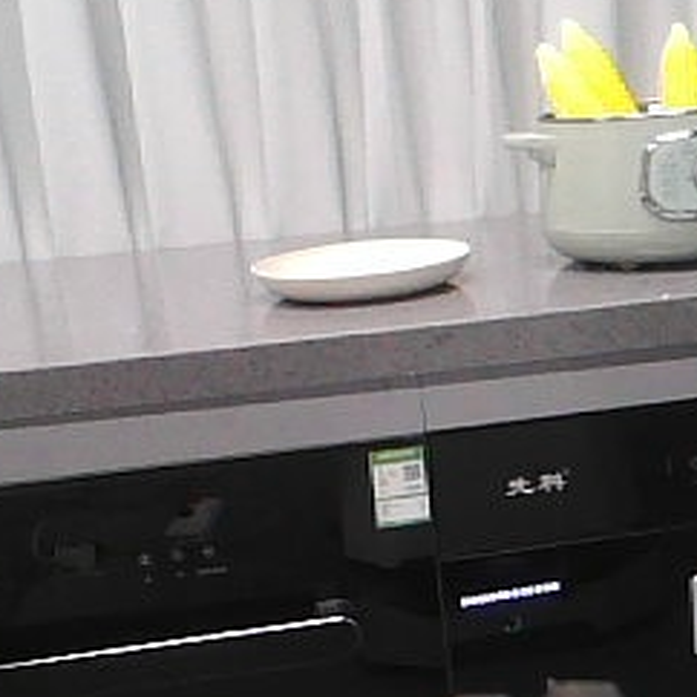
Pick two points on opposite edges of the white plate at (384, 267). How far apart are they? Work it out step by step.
Physical size ≈ 17.1 cm
Edge pixels: (264, 280), (464, 259)
Apparent size = √((464 − 264)² + (280 − 259)²) = 201 px
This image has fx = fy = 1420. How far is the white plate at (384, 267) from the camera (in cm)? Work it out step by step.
Distance = focal length × physical size / apparent size = 1420 × 17.1 / 201 = 120.8 cm
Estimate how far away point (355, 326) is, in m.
1.113
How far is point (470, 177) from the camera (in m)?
1.712
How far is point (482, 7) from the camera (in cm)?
163.8
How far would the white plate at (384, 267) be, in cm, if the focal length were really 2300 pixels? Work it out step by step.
Distance = focal length × physical size / apparent size = 2300 × 17.1 / 201 = 195.7 cm
